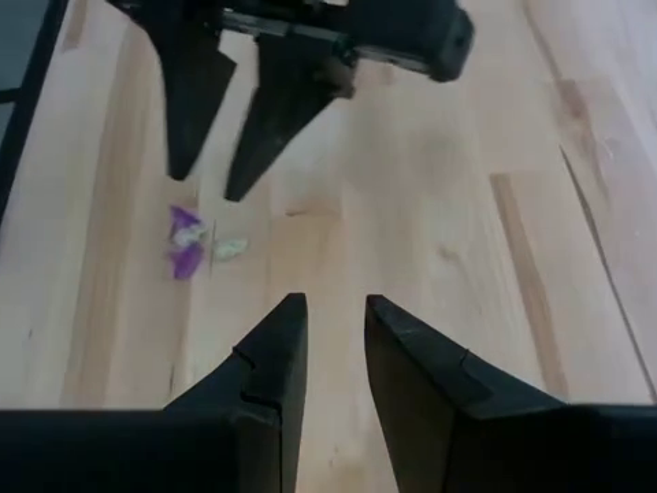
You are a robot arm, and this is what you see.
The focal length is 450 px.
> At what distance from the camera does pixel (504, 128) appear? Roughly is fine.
That's 28 cm.
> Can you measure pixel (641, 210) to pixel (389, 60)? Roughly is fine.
It comes to 17 cm.
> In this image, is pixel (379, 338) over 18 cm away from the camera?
No.
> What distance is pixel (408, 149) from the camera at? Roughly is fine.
It's roughly 28 cm from the lens.
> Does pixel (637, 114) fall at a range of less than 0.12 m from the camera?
No.
